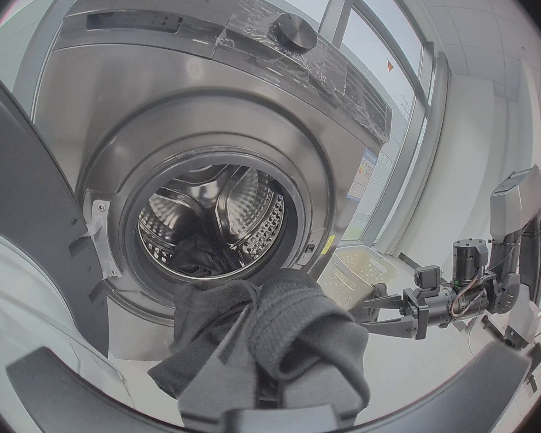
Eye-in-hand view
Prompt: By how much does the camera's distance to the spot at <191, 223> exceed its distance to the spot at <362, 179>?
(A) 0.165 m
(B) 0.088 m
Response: A

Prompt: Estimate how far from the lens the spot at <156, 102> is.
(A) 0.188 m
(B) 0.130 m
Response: B

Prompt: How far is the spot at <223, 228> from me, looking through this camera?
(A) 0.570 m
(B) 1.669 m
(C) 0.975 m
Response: A

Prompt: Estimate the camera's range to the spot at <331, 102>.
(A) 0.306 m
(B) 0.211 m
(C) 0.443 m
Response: B

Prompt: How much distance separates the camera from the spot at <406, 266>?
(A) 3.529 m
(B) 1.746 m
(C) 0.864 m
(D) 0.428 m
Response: B

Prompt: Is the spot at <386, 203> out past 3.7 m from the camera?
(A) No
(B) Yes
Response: A

